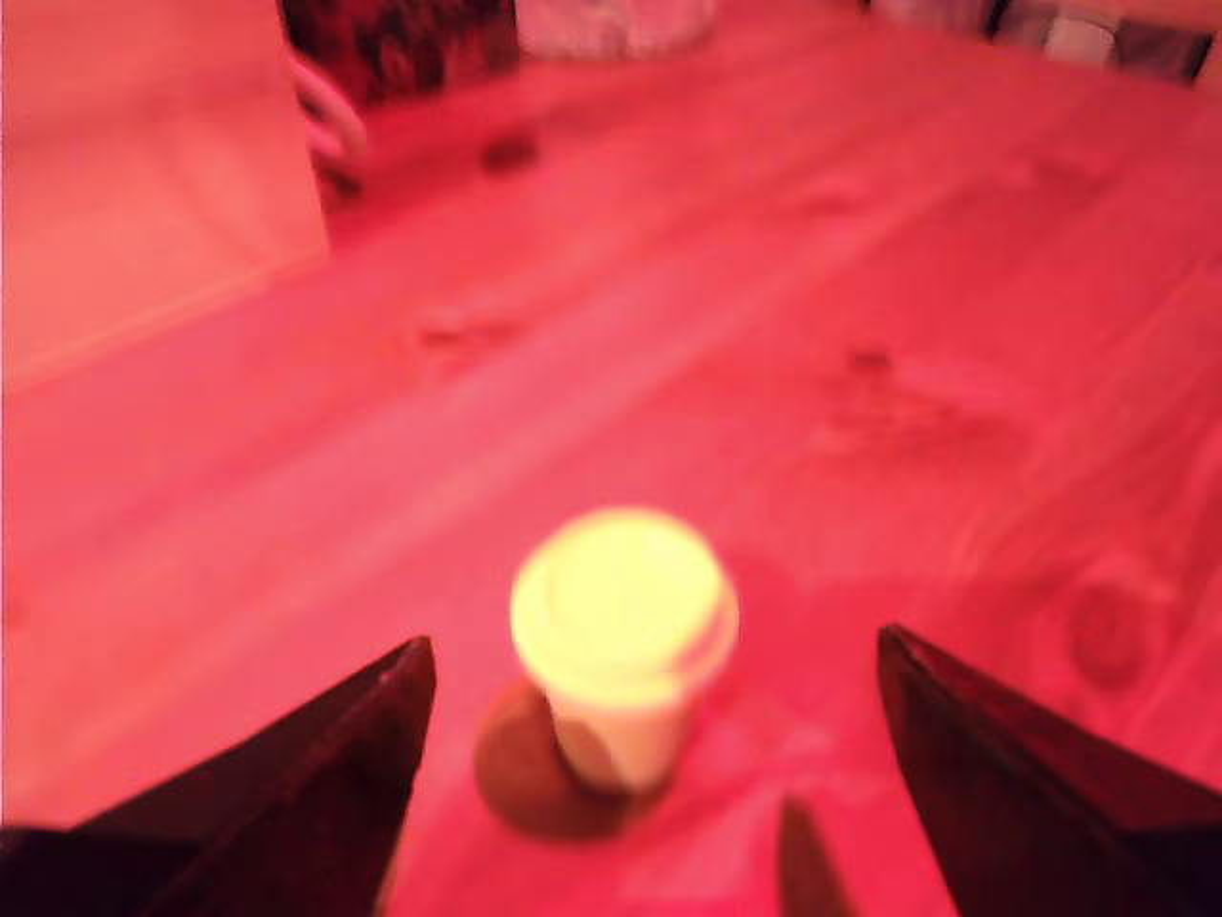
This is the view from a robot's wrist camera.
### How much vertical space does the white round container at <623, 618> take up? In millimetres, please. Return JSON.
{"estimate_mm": 45}

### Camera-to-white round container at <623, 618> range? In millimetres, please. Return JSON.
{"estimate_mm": 128}

